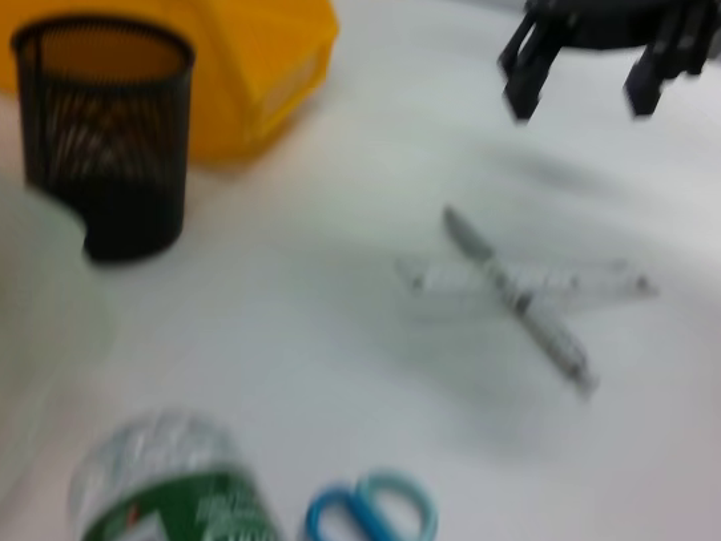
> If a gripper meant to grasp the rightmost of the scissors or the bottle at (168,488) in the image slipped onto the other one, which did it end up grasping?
The bottle.
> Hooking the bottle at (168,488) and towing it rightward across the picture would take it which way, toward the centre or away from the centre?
Toward the centre.
